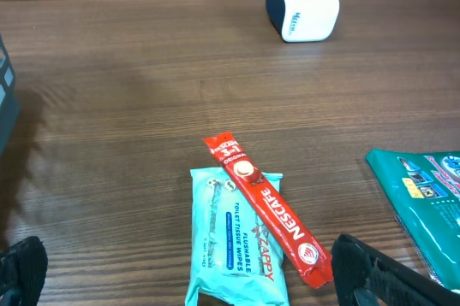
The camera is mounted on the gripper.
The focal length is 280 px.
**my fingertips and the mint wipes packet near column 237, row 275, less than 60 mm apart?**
no

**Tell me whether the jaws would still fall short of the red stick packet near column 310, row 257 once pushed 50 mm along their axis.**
yes

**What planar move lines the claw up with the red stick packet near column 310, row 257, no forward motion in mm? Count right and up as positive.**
+86, -82

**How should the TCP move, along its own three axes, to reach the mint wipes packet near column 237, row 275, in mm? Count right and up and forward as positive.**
+33, -86, +61

